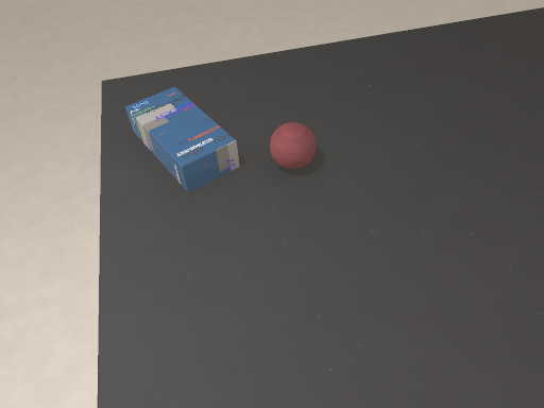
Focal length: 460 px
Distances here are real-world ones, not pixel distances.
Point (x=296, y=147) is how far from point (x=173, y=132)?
16 cm

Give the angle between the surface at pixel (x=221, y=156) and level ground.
90°

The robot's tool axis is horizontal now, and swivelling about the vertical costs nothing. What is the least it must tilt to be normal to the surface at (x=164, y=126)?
90°

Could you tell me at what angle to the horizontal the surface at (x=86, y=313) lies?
0°

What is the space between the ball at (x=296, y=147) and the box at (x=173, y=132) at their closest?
4 cm

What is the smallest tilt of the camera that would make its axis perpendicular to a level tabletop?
44°

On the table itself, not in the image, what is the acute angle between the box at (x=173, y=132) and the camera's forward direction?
34°

